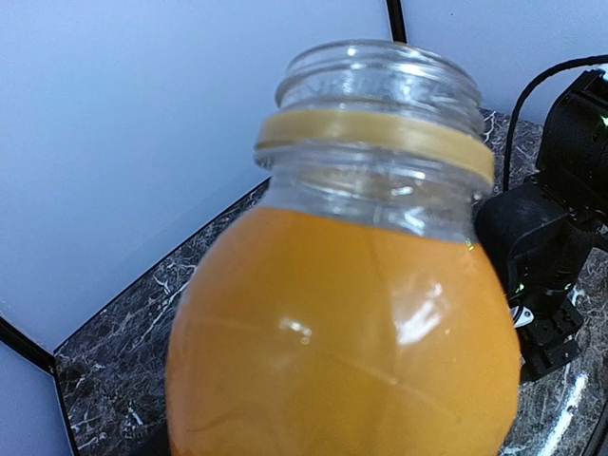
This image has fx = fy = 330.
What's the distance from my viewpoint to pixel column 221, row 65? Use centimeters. Approx. 55.4 cm
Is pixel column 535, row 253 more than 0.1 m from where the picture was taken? Yes
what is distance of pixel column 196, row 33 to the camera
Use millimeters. Approx. 495 mm
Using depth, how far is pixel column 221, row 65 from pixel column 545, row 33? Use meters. Approx. 0.730 m
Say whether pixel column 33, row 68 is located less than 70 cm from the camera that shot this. Yes
